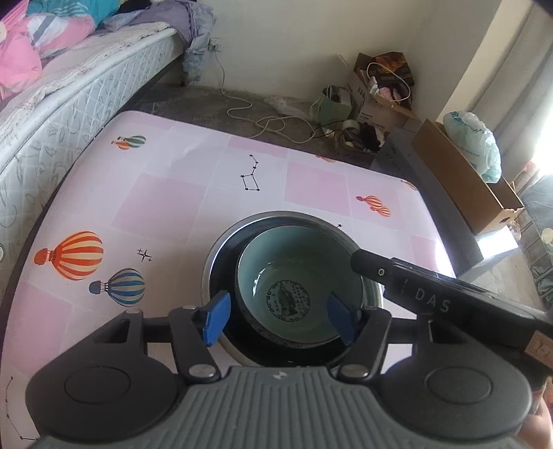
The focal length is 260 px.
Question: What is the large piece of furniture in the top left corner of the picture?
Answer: A bed

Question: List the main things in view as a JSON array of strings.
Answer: ["table", "metal container", "teal bowl", "bed", "cardboard box", "cables", "black gripper"]

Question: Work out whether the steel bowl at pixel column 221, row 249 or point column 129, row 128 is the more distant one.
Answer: Point column 129, row 128.

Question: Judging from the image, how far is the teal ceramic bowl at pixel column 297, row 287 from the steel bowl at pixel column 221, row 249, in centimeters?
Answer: Approximately 8.7 cm.

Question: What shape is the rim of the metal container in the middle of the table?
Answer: The rim is round.

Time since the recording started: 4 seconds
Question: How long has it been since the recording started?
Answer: 4 seconds

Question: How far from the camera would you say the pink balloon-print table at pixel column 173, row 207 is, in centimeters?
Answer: Approximately 29.3 cm.

